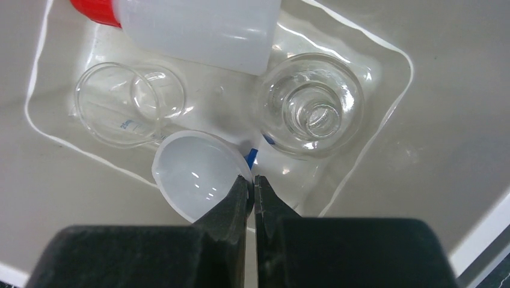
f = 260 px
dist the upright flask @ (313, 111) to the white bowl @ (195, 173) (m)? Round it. 0.09
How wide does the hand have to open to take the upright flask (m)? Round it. 0.08
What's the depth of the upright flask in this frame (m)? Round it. 0.18
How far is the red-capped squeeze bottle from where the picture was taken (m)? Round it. 0.17
